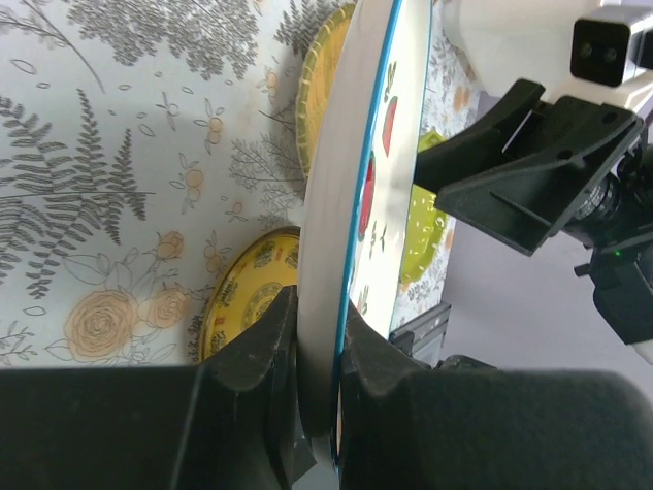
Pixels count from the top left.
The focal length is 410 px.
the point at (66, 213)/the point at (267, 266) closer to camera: The point at (66, 213)
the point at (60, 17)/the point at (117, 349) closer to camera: The point at (60, 17)
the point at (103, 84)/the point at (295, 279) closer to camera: The point at (103, 84)
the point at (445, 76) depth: 54.8 cm
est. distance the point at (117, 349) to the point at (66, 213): 8.4 cm
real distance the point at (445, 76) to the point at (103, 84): 46.9 cm
